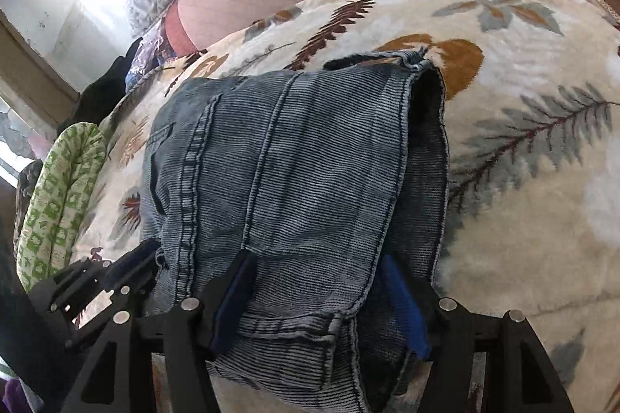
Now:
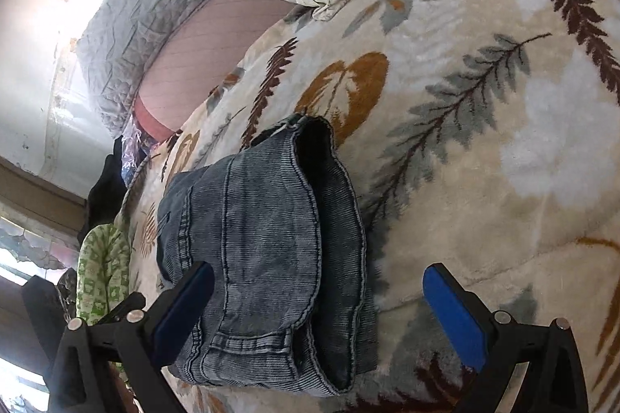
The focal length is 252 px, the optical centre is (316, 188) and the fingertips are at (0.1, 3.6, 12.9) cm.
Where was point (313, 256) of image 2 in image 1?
[374, 236]
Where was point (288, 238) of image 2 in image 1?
[351, 207]
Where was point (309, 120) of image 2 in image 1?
[430, 67]
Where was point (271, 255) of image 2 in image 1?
[321, 223]
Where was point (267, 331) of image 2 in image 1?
[300, 314]
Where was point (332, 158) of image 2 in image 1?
[437, 122]
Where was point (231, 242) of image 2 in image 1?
[266, 191]
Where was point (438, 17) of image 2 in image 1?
[537, 41]
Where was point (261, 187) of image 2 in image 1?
[328, 126]
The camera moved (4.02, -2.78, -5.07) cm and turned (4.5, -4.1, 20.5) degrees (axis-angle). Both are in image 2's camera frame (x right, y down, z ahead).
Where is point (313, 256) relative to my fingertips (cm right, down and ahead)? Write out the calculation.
In image 1: (374, 236)
Lens distortion: small
With the camera's turn undone = (374, 236) rotated by (-4.5, 4.1, -20.5) degrees = (411, 230)
Disparity in x = 411 - 313 = 98 px
Pixels from centre = 411 - 316 = 95 px
Depth = (focal length × move right - pixels from centre × move ahead) / disparity = (252 × 4.02 - 95 × (-5.07)) / 98 = (1013.04 - (-481.65)) / 98 = 1494.69 / 98 = 15.3 cm
Right of the camera = (x - centre x) × depth / focal length = (313 - 316) × 15.3 / 252 = -0.2 cm
Down from the camera = (y - centre y) × depth / focal length = (256 - 188) × 15.3 / 252 = 4.1 cm
Offset = (right, down, depth) - fingertips = (-0.2, 4.1, 15.3) - (0.1, 3.6, 12.9) = (-0.3, 0.5, 2.4) cm
Between the fingers? no
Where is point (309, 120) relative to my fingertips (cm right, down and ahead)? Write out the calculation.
In image 1: (430, 67)
Lens distortion: too large to triangulate
Depth by eye ≈ 15.5 cm
Right of the camera = (x - centre x) × depth / focal length = (309 - 316) × 15.5 / 252 = -0.4 cm
Down from the camera = (y - centre y) × depth / focal length = (120 - 188) × 15.5 / 252 = -4.2 cm
Offset = (right, down, depth) - fingertips = (-0.4, -4.2, 15.5) - (0.1, 3.6, 12.9) = (-0.5, -7.8, 2.6) cm
Between the fingers? no
